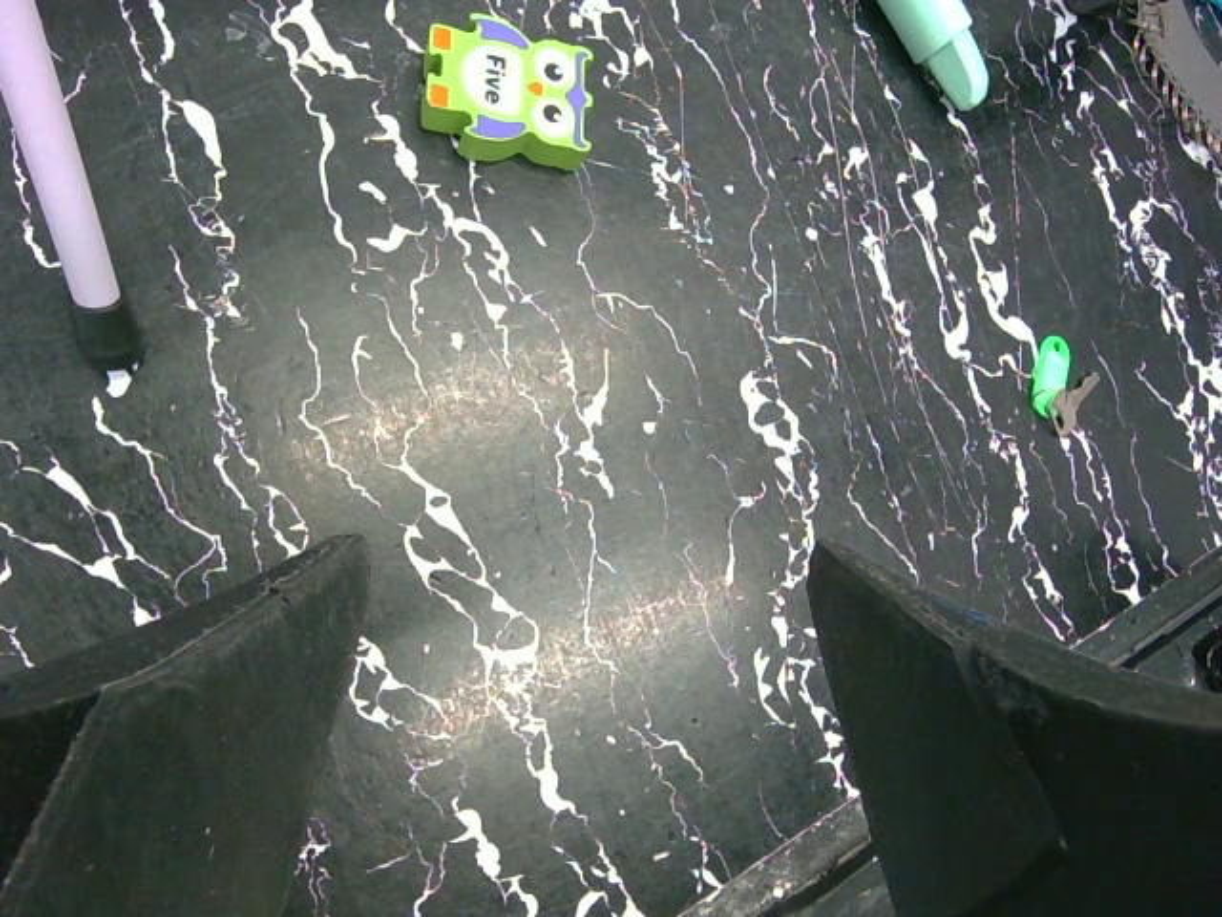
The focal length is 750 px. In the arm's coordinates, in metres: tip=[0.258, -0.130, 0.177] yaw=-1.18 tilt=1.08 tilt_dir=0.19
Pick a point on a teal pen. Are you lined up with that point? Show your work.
Teal pen: at (951, 58)
Where the gripper would land if lowered vertically: (449, 573)
Error right in the image ≈ 0.247 m
Error up in the image ≈ 0.270 m
Image right, in the arm's axes = (cos(yaw), sin(yaw)) = (cos(-1.18), sin(-1.18)) = (0.381, -0.925)
Image up, in the arm's axes = (-sin(yaw), cos(yaw)) = (0.925, 0.381)
Move = error right · image right + error up · image up = 0.247 · (0.381, -0.925) + 0.270 · (0.925, 0.381) = (0.344, -0.126) m
Goal = tip + move = (0.258, -0.130) + (0.344, -0.126) = (0.602, -0.256) m
Distance to move = √(0.344² + (-0.126)²) = 0.366 m
Lined up (within 0.02 m)? 0.366 ≥ 0.02, so no
